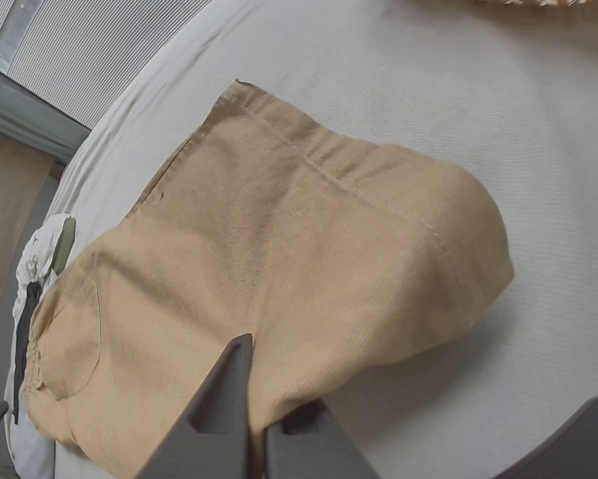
<question>Give me the difference in range between point (34, 169) and point (426, 143), the first being farther. Measure in millimetres. Roughly is fine.</question>
<answer>Approximately 646 mm.</answer>
<question>distance camera point (181, 25)
Measure in millimetres. Roughly is fine.</question>
<answer>Approximately 727 mm.</answer>
<question>Find the depth of point (71, 105). Measure in millimetres. Roughly is fine.</question>
<answer>Approximately 777 mm.</answer>
<question>Camera-to-point (109, 172) range? Measure in millimetres. Roughly is fine.</question>
<answer>Approximately 368 mm.</answer>
<question>What distance separates point (426, 143) from point (34, 169)? Measure in millimetres. Roughly is fine.</question>
<answer>Approximately 1525 mm.</answer>
<question>What's the range from the camera to point (283, 35)? Measure in millimetres. Roughly is fine.</question>
<answer>Approximately 210 mm.</answer>
<question>Can you tell if point (208, 38) is more than 550 mm away from the camera?</question>
<answer>No.</answer>
